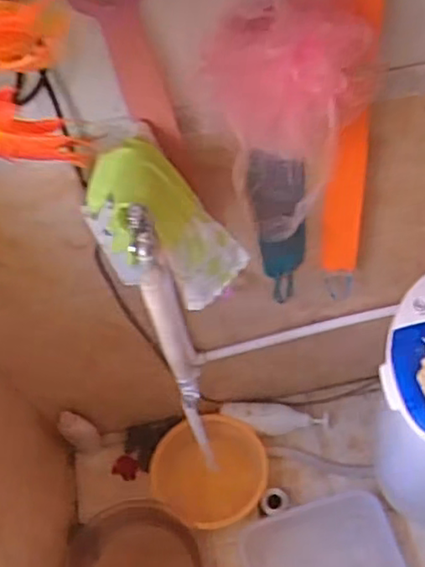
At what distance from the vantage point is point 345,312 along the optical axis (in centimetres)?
128.0

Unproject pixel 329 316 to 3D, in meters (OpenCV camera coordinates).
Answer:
(0.238, 0.068, 1.283)

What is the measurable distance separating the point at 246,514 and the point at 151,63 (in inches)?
36.57

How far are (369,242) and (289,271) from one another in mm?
148

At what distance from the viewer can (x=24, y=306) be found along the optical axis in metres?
1.074

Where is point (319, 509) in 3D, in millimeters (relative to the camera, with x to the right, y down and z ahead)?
(228, 482, 1315)

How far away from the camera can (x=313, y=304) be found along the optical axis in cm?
124.4

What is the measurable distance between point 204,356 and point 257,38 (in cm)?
74.1

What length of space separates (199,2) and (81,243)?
1.417 feet

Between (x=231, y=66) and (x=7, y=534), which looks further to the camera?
(x=7, y=534)

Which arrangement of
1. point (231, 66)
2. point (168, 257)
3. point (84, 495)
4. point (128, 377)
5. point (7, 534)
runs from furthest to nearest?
point (84, 495) > point (128, 377) > point (7, 534) > point (168, 257) > point (231, 66)

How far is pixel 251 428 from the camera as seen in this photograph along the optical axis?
1.440 m

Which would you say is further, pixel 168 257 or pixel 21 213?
pixel 21 213

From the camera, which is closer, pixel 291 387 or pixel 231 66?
pixel 231 66

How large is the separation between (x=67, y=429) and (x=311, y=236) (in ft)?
2.288

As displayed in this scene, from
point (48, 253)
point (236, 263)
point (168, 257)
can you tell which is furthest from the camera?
point (48, 253)

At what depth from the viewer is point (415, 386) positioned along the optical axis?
0.991 m

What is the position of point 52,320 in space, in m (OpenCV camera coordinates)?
(-0.270, 0.066, 1.113)

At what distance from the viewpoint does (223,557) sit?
1289 millimetres

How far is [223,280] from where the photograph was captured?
837 millimetres

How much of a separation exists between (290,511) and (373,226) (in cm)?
63.4

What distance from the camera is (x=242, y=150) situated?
2.400 ft

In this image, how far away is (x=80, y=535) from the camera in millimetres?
1307
